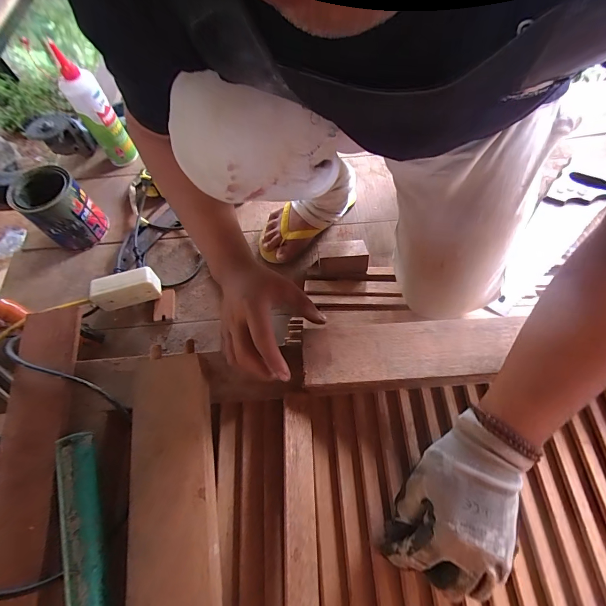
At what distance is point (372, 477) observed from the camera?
341mm

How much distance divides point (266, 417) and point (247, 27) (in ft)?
1.122

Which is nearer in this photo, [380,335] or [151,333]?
[380,335]

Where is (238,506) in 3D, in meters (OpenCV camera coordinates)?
(-0.067, 0.211, 0.339)

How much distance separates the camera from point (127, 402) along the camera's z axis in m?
0.365

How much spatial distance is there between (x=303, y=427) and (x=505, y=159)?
1.287ft

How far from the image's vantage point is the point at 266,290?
36.4 cm

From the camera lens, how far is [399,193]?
0.485m

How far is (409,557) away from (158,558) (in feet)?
0.703

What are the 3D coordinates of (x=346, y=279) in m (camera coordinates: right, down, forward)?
(0.080, -0.044, 0.600)

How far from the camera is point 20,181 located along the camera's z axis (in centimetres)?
61.0

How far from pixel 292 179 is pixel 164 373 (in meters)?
0.246

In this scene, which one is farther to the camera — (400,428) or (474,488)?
(400,428)

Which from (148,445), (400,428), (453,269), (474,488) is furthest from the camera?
(453,269)

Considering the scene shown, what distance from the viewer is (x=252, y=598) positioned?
0.303 metres

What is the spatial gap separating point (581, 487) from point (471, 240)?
288 millimetres

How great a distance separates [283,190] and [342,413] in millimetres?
254

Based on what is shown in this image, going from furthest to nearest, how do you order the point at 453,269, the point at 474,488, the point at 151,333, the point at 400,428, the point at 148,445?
1. the point at 151,333
2. the point at 453,269
3. the point at 400,428
4. the point at 148,445
5. the point at 474,488

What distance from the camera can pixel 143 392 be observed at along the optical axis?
344 mm

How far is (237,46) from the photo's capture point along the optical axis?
195 mm

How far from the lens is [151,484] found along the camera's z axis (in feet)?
0.994

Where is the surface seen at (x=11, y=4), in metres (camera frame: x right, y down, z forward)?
(-1.089, -1.112, 1.217)

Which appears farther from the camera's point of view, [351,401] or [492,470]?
[351,401]
